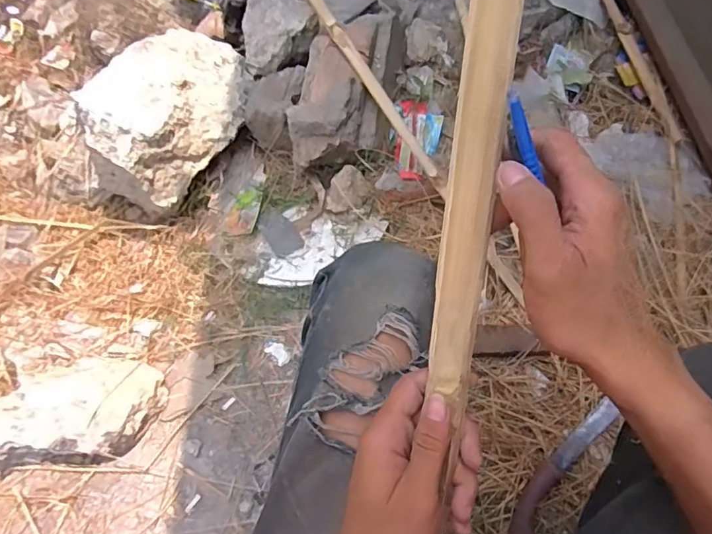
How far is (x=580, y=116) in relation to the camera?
1.025 meters

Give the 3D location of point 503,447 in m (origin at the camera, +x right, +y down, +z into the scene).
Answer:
(0.240, 0.293, 0.769)

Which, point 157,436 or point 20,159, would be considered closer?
point 157,436

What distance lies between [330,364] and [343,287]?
64 millimetres

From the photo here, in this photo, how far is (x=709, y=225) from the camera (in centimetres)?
82.6

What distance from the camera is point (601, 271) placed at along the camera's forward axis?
23.7cm

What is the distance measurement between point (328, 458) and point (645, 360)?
0.811 ft

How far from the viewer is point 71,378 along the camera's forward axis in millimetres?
893

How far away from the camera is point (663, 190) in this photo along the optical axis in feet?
2.940

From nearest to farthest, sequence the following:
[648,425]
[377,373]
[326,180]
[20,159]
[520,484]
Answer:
[648,425], [377,373], [520,484], [326,180], [20,159]

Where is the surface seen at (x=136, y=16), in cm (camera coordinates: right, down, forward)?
(-44.7, -52.2, 119.8)

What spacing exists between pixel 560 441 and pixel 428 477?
0.562 metres

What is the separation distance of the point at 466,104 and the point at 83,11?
1.255 meters

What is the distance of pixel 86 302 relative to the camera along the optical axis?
1.050 metres

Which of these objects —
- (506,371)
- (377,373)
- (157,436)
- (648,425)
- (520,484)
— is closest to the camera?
(648,425)

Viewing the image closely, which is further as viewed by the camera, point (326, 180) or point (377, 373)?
point (326, 180)

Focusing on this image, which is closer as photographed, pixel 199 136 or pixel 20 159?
pixel 199 136

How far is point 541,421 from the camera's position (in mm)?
769

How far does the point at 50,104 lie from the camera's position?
1275 mm

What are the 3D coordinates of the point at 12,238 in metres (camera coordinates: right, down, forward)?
(-0.653, -0.048, 1.113)

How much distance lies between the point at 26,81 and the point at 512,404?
1.279 meters

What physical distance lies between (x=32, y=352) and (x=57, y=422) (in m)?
0.211

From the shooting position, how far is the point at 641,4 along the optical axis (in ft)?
3.378
